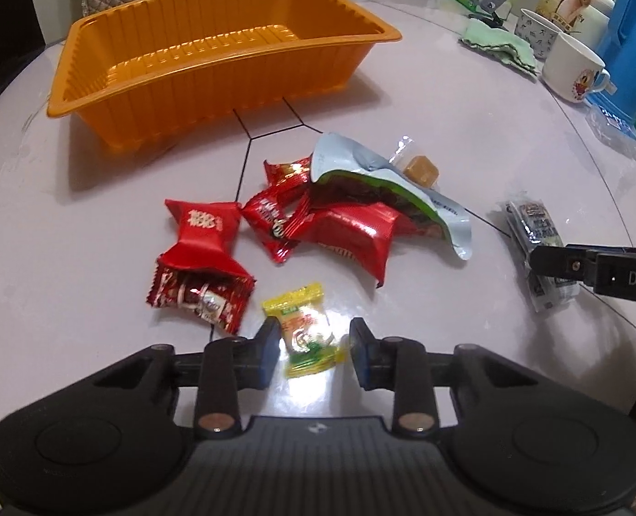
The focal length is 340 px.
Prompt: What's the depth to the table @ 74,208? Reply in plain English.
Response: The table @ 74,208 has a depth from the camera of 20.0 cm.

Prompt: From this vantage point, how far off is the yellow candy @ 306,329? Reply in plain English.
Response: The yellow candy @ 306,329 has a depth from the camera of 16.7 cm.

